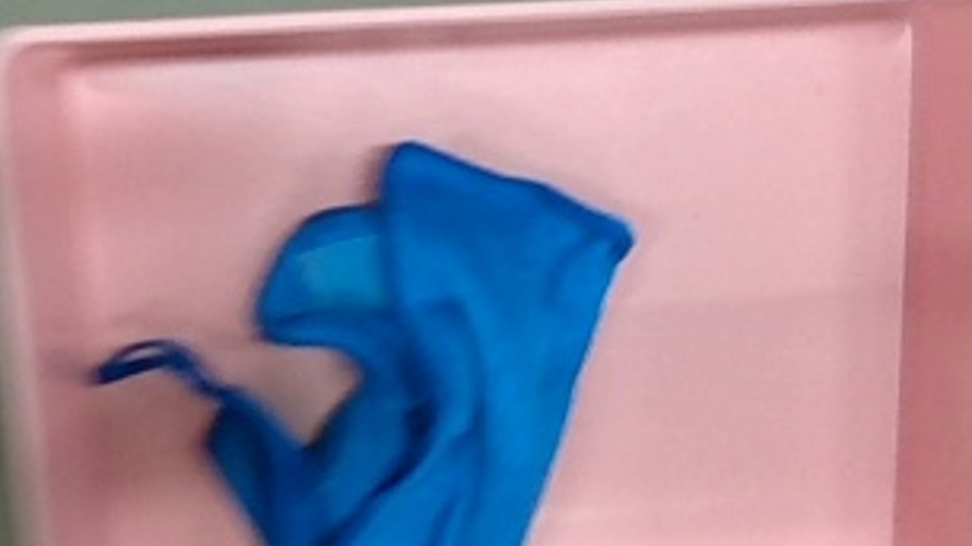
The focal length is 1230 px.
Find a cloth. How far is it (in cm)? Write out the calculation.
Position in the image: (459, 287)
Endpoints: (256, 523), (601, 213)
Apparent span = √((601 - 256)² + (523 - 213)²) = 464 px
True span ≈ 16.4 cm
Depth = focal length × true span / apparent span = 1230 × 16.4 / 464 = 43.5 cm
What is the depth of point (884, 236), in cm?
45.0
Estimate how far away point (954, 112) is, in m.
0.417
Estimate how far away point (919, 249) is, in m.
0.443
